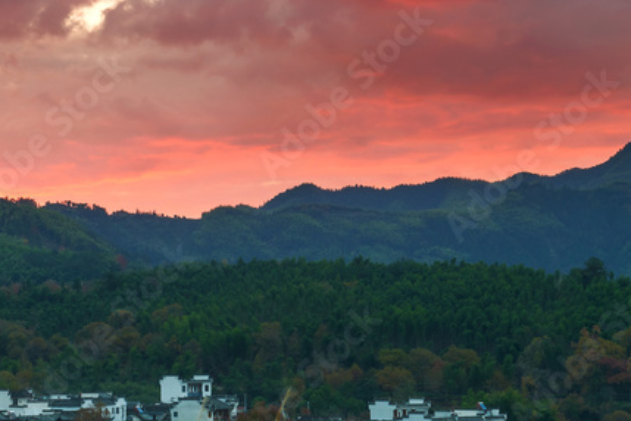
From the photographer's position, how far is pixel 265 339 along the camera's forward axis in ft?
240

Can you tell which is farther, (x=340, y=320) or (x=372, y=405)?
(x=340, y=320)

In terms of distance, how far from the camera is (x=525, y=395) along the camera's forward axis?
6392 centimetres

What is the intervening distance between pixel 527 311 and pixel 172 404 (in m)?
26.6

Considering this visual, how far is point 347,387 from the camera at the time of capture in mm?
66826

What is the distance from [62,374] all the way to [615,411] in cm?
3656

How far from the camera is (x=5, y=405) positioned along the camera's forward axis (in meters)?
60.0

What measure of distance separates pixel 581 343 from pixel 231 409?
24.8 metres

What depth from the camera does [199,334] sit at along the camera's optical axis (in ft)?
250

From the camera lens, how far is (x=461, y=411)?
5829 cm

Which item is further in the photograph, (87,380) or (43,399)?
(87,380)

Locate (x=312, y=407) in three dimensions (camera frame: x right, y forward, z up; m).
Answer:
(-0.30, 62.85, -11.42)

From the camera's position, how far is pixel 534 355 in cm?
6785

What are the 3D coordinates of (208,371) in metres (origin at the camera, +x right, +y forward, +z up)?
(-7.38, 72.20, -10.95)

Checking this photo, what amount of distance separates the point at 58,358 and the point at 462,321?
29075 mm

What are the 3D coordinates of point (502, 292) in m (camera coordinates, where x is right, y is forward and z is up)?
(13.56, 80.90, -5.95)

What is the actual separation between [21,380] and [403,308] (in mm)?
27318

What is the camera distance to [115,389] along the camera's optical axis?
2772 inches

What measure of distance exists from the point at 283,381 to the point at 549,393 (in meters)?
15.6

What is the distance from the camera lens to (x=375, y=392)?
66424mm
